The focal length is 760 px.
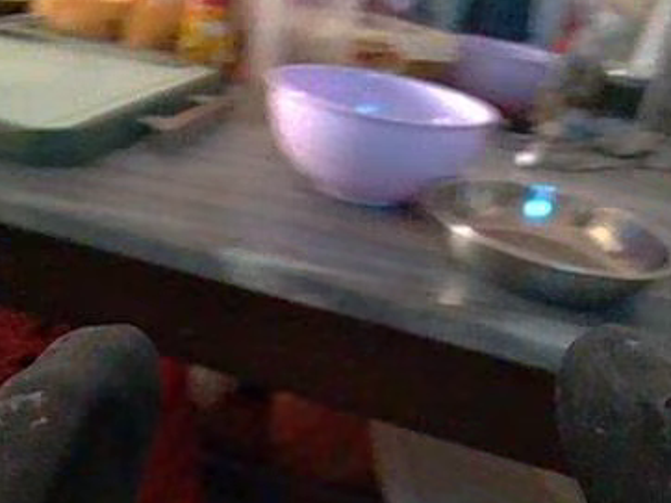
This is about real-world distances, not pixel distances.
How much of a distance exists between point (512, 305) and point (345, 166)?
0.436 ft

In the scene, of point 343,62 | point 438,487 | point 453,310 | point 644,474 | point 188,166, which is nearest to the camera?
point 644,474

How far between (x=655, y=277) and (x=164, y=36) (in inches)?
20.37

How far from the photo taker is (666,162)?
0.75 meters

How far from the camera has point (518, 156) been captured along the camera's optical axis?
0.65m

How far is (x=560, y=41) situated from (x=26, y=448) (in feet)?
3.16

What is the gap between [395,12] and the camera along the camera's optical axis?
93.8cm

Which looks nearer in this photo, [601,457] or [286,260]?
[601,457]

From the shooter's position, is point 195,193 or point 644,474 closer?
point 644,474

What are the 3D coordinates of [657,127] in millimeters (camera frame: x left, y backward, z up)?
(-381, -918, 145)

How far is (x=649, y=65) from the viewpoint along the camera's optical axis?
2.891 ft

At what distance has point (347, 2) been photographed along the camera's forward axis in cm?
65.5

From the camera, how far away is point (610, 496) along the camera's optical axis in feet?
0.27

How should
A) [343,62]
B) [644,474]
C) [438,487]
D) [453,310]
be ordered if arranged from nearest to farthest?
[644,474] < [453,310] < [343,62] < [438,487]

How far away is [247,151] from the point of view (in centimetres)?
54.7

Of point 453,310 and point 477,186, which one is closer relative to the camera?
point 453,310

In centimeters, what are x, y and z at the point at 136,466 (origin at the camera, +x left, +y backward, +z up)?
(2.4, -8.8, -2.6)

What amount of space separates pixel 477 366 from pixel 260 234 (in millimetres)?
134

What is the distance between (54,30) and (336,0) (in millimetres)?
272

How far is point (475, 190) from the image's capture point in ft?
1.54

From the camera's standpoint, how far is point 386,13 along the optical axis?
0.94 m

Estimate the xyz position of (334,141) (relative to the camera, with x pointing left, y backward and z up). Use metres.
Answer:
(0.001, -0.445, 0.062)

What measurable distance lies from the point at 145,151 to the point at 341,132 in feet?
0.48
